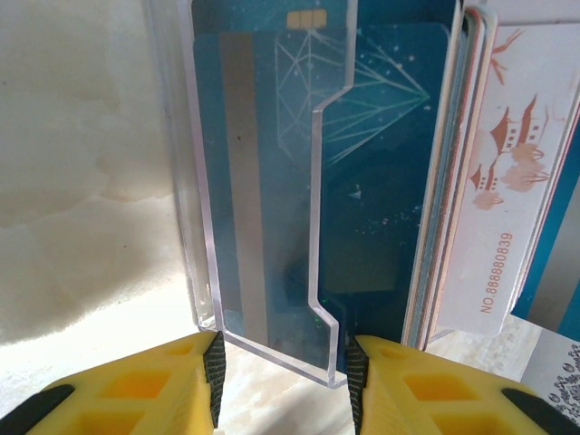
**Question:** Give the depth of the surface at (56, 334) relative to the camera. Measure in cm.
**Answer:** 9.2 centimetres

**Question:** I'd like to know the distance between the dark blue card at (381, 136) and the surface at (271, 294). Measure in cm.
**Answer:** 4.7 centimetres

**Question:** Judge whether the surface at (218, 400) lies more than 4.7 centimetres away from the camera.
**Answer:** yes

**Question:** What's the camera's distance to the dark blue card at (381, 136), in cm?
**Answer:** 6.4 centimetres

